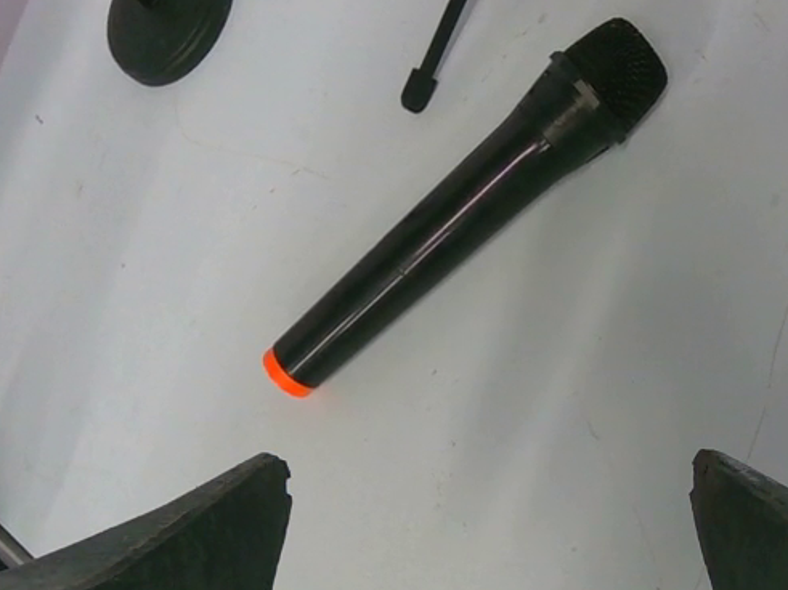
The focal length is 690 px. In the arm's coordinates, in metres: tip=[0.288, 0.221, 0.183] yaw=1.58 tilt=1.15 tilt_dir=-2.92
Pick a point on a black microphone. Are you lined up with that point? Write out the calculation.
Black microphone: pixel (593, 95)
Going straight down, the gripper lands at: (660, 501)
Error right in the image ≈ -0.007 m
Error up in the image ≈ 0.169 m
Image right, in the arm's axes = (cos(yaw), sin(yaw)) = (cos(1.58), sin(1.58)) = (-0.009, 1.000)
Image up, in the arm's axes = (-sin(yaw), cos(yaw)) = (-1.000, -0.009)
Move = error right × image right + error up × image up = -0.007 × (-0.009, 1.000) + 0.169 × (-1.000, -0.009) = (-0.169, -0.009) m
Goal = tip + move = (0.288, 0.221) + (-0.169, -0.009) = (0.119, 0.212) m
Distance to move = √((-0.169)² + (-0.009)²) = 0.169 m
Lined up (within 0.02 m)? 0.169 ≥ 0.02, so no
